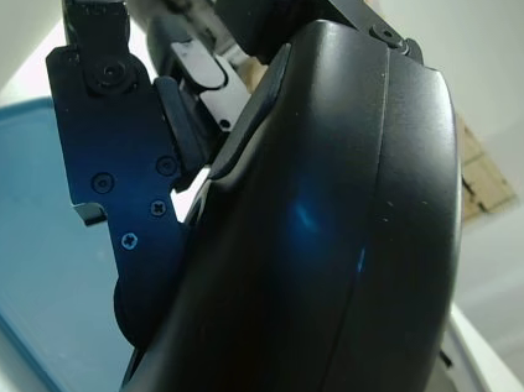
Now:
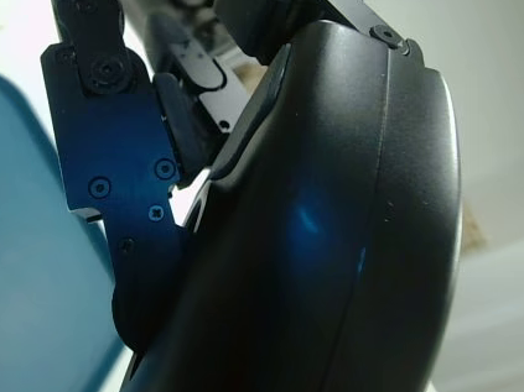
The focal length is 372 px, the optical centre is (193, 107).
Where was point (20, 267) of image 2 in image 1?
hidden
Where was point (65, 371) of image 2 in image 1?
hidden
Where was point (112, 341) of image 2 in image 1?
hidden
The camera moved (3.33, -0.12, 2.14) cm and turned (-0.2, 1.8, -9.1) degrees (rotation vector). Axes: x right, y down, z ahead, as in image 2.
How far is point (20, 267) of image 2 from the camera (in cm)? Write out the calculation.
Same point in image 1: hidden, so can't triangulate
Depth ≈ 24.5 cm
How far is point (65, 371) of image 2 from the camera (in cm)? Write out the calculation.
Same point in image 1: hidden, so can't triangulate
Depth ≈ 23.7 cm
